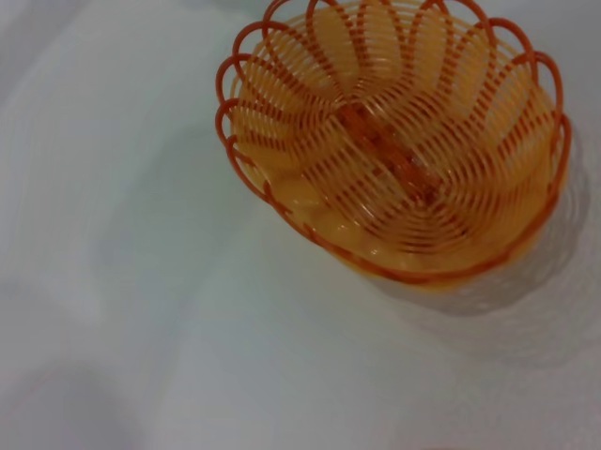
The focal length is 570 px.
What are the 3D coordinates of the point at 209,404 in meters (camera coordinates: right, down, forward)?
(-0.045, 0.082, 0.265)

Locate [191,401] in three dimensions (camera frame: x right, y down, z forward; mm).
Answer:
(-54, 82, 268)

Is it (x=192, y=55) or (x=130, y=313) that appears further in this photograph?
(x=192, y=55)

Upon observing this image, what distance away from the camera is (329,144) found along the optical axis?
29.5 centimetres

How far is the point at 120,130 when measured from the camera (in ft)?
1.243

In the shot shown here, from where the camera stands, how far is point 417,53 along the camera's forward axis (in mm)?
296

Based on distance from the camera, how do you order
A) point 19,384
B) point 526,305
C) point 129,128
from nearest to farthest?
1. point 526,305
2. point 19,384
3. point 129,128

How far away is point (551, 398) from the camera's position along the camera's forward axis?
0.228 m

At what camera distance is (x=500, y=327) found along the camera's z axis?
0.811 feet

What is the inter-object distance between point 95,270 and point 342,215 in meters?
0.150

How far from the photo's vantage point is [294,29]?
311 mm

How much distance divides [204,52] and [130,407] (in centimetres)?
24.2

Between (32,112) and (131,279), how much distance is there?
17.9 centimetres

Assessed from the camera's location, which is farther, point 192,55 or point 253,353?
point 192,55

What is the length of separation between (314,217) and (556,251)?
110 mm

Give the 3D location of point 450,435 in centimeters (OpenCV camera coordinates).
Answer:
(5.8, 8.4, 23.0)

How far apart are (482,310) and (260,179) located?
0.380ft

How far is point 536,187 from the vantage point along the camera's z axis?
234mm

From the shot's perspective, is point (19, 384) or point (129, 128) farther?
point (129, 128)

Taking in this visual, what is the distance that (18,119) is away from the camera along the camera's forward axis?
16.22 inches

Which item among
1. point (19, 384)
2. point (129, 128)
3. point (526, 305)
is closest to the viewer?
point (526, 305)

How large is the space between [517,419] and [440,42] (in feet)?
0.588

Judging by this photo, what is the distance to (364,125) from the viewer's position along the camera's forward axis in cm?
29.5
